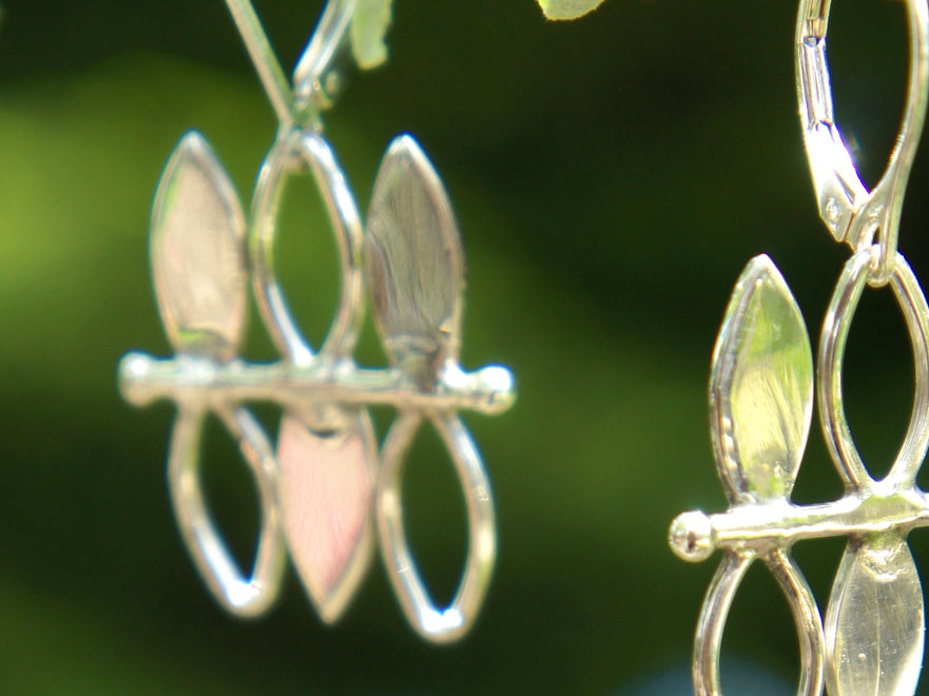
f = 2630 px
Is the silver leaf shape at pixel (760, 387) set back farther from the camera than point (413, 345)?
No

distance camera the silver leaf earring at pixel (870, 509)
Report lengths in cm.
13.8 cm

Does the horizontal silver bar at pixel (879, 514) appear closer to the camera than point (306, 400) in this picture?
Yes

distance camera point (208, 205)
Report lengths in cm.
17.3 cm

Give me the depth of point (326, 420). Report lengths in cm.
17.2 cm

